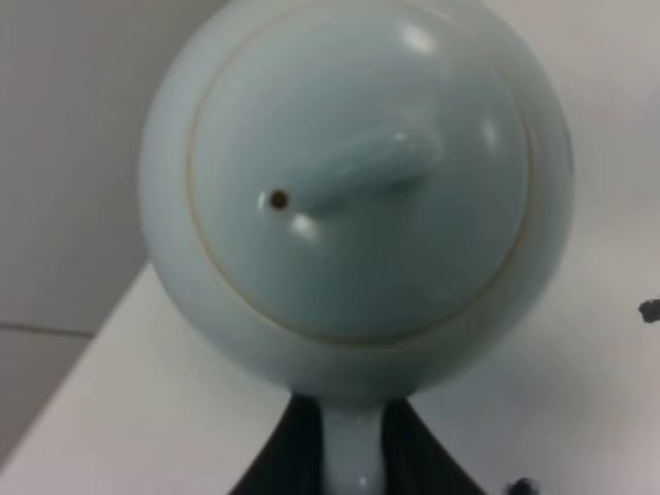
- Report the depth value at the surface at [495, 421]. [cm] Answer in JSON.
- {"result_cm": 24.9}
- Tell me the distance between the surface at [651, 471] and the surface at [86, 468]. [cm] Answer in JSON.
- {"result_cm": 25.2}
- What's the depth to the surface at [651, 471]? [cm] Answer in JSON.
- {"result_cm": 22.9}
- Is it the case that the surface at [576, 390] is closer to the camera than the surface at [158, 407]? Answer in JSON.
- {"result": true}
